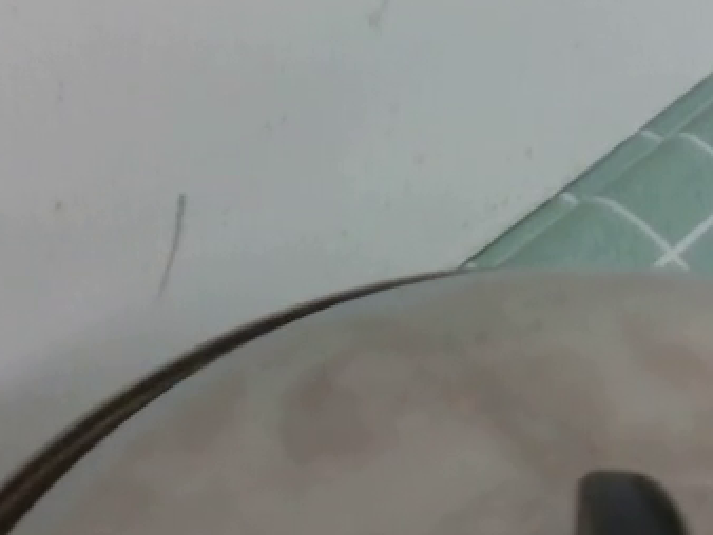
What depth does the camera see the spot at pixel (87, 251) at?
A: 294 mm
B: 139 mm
A
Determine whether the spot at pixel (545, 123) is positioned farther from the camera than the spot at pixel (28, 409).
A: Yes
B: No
A
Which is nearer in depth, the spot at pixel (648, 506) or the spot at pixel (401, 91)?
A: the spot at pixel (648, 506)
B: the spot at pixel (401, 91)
A
